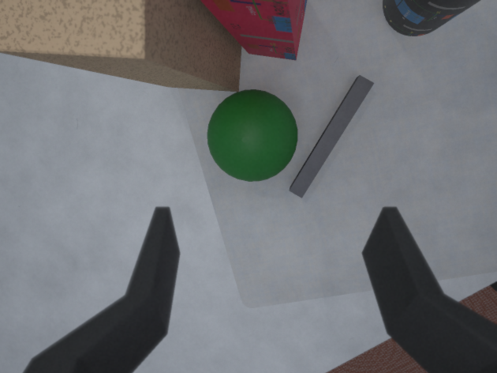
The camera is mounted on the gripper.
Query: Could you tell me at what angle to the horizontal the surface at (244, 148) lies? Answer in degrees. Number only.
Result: 9
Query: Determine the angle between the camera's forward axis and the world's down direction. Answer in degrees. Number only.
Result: 15
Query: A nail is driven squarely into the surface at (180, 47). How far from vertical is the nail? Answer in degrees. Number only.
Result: 90
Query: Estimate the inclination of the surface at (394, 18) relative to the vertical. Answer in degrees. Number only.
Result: 0
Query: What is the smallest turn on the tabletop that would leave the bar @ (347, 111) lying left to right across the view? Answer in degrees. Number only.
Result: 61
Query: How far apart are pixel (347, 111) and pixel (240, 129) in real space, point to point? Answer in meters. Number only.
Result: 0.098
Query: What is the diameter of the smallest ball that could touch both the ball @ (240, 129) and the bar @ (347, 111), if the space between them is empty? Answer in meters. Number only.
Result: 0.017
